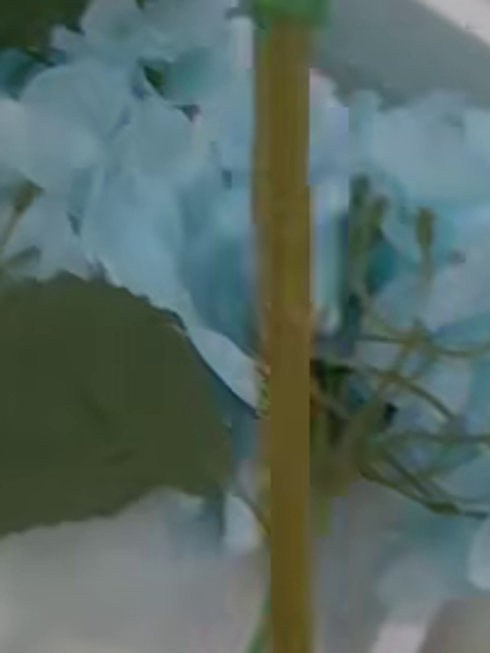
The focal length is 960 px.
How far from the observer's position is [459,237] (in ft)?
0.697

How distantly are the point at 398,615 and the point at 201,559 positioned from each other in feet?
0.219

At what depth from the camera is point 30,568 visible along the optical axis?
28.7cm

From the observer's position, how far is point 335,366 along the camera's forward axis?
0.239 meters

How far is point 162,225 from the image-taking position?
0.705 ft

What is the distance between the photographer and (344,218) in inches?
8.43

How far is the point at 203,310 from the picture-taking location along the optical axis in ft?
0.736

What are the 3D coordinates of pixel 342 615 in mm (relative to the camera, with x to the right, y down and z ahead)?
(31, 93, 299)

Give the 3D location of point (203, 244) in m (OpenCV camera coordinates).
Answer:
(-0.009, -0.018, 0.221)

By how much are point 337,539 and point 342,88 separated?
14.1 cm

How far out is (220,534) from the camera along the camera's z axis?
0.991 feet

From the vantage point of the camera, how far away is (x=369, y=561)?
30.9 cm

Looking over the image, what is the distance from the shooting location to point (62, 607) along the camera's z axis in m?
0.284

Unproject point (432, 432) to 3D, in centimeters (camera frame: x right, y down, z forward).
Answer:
(4.8, 2.8, 24.4)
